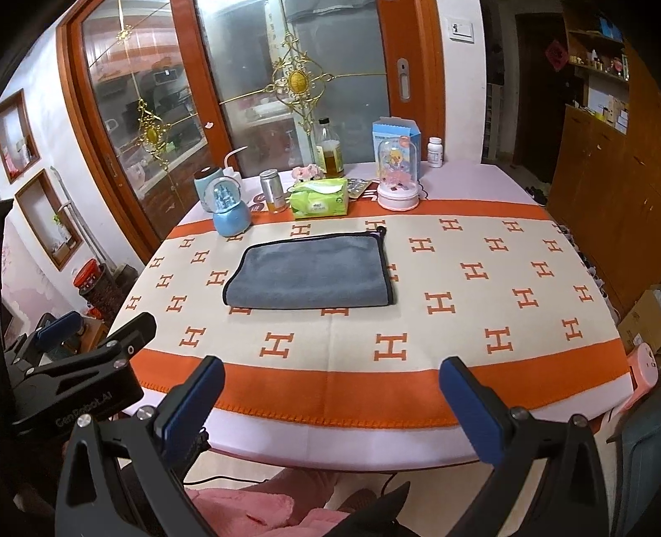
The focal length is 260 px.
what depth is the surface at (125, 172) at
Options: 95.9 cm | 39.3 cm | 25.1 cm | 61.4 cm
95.9 cm
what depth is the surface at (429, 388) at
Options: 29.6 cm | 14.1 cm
29.6 cm
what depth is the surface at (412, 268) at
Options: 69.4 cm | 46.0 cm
46.0 cm
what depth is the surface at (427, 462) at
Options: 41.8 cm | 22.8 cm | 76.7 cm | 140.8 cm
22.8 cm
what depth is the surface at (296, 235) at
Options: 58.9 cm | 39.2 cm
58.9 cm
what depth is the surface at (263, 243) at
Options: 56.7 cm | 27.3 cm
56.7 cm
